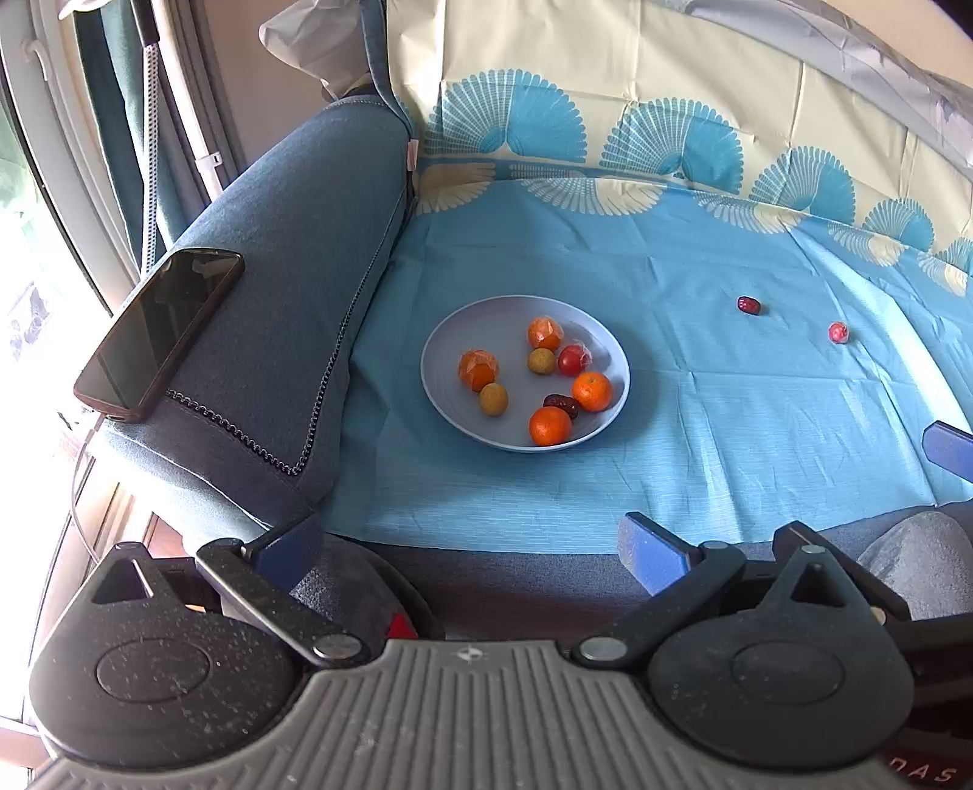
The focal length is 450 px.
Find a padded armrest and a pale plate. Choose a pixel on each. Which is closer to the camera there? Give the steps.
Padded armrest: at (315, 215), depth ~ 41.5 cm
Pale plate: at (494, 324), depth ~ 47.6 cm
Depths: 41.5 < 47.6
Closer to the camera: padded armrest
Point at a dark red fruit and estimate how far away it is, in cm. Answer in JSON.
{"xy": [559, 401], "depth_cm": 40.1}
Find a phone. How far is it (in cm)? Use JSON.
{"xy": [129, 369], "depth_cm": 23.9}
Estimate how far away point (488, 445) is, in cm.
39.0
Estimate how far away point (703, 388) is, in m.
0.434
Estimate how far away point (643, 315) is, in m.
0.506
